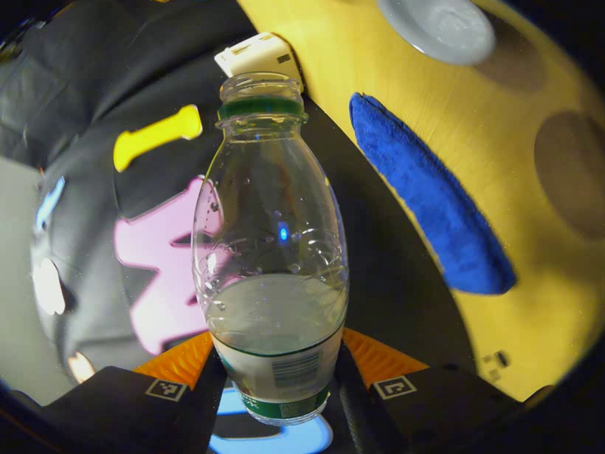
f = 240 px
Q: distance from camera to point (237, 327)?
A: 7.5 cm.
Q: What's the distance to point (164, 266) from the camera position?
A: 37.9 cm.
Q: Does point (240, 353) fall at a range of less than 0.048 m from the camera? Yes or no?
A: No.
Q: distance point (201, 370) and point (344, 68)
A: 44.2 cm.
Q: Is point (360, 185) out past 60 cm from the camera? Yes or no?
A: No.
